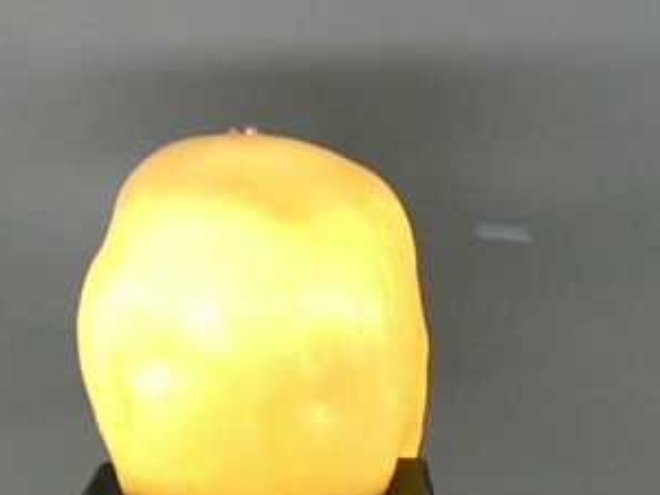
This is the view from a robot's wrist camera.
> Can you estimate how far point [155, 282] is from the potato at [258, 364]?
roughly 0.8 in
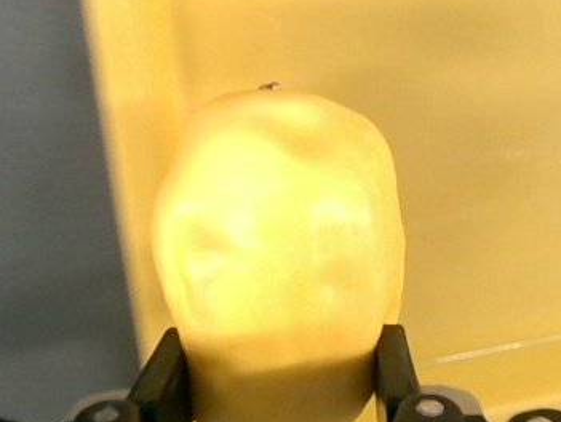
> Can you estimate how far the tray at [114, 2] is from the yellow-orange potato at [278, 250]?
roughly 4.5 in
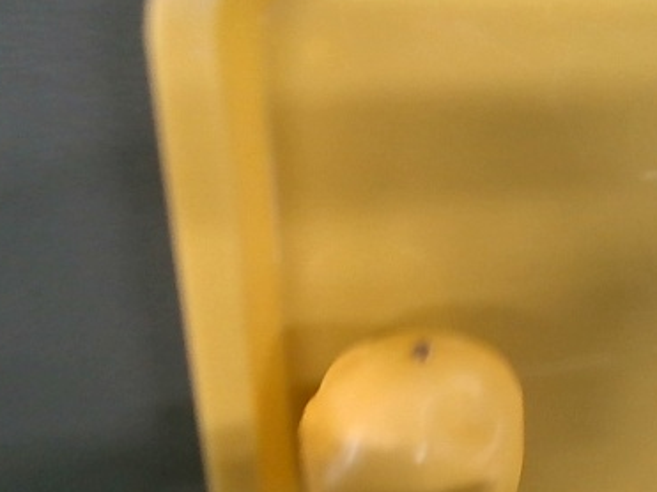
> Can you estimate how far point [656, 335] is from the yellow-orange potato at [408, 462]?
roughly 3.9 in
